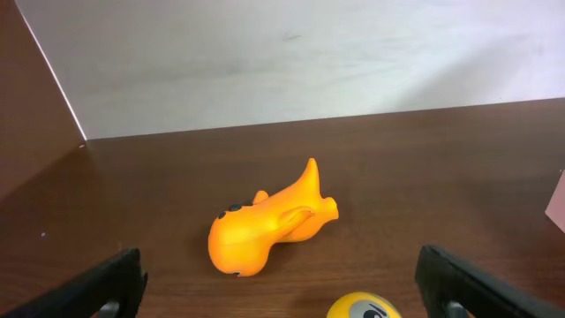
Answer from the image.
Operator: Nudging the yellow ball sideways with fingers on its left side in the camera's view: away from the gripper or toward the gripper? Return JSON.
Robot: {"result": "away from the gripper"}
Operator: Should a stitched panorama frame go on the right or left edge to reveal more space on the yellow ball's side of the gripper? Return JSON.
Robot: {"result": "right"}
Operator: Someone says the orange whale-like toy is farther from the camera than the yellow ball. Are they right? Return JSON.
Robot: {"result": "yes"}
